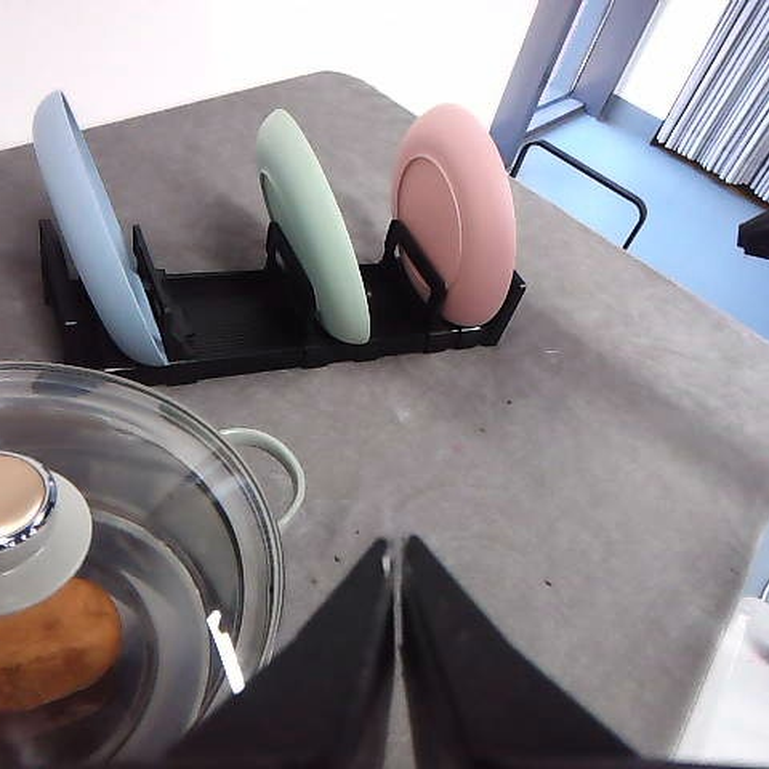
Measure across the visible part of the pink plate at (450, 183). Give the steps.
Physical size ≈ 17.9 cm
Edges: (415, 122), (503, 301)
Size in the image = √((503 − 415)² + (301 − 122)²) = 199 px
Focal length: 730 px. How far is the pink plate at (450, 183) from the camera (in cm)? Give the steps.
Distance = focal length × physical size ÷ size in the image = 730 × 17.9 ÷ 199 = 65.7 cm
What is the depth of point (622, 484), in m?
0.667
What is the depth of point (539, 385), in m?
0.732
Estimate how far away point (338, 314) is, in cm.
57.5
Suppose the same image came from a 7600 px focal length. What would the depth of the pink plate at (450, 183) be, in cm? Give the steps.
Distance = focal length × physical size ÷ size in the image = 7600 × 17.9 ÷ 199 = 683.6 cm
